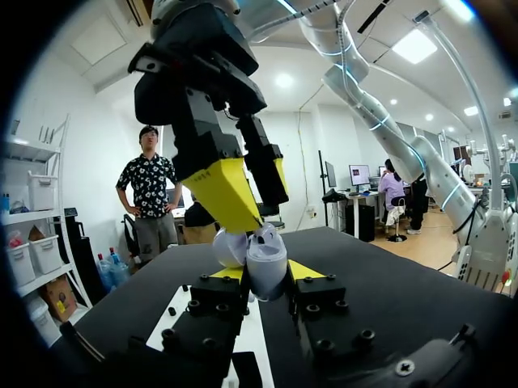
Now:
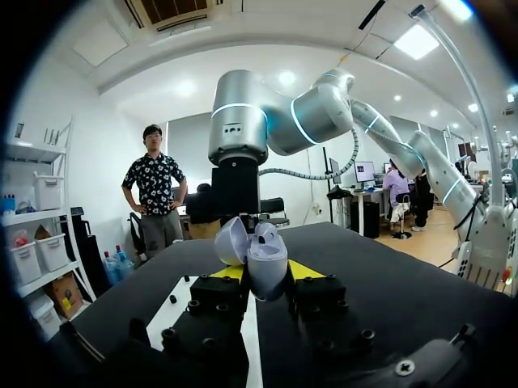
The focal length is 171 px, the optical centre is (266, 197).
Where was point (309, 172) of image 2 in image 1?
[304, 175]
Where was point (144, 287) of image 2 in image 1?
[140, 296]
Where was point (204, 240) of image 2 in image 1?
[200, 245]
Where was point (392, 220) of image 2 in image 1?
[388, 223]
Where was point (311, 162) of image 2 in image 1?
[306, 165]
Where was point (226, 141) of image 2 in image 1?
moved
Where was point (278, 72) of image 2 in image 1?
[274, 74]
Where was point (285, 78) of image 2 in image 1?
[282, 80]
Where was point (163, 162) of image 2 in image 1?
[159, 163]
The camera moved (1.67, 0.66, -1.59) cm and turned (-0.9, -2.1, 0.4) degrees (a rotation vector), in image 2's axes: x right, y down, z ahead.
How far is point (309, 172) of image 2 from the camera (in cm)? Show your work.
Match in image 1: (304, 175)
Lens distortion: small
Without the rotation = (304, 175) rotated by (0.9, 2.1, -0.4) degrees = (311, 172)
Parallax in x = 311 - 309 = 2 px, too small to triangulate
Estimated depth: about 297.6 cm
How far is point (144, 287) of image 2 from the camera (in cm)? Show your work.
Match in image 1: (140, 296)
Lens distortion: too large to triangulate
Estimated depth: about 26.1 cm
